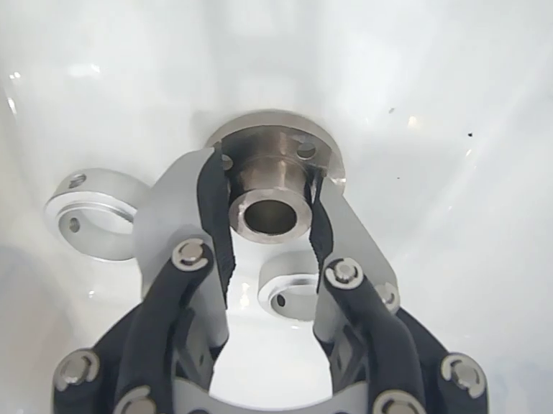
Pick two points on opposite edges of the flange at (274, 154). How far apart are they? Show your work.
True size ≈ 5.0 cm
Opposite edges: (262, 111), (299, 235)
Size in pixels = sqrt((299 - 262)^2 + (235 - 111)^2) = 129 px
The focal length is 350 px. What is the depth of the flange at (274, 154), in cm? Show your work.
Depth = focal length * true size / size in pixels = 350 * 5.0 / 129 = 13.6 cm
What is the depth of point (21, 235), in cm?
17.9
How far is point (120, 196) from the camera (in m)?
0.138
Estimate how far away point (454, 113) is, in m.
0.116
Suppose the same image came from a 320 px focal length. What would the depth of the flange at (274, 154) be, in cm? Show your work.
Depth = focal length * true size / size in pixels = 320 * 5.0 / 129 = 12.4 cm
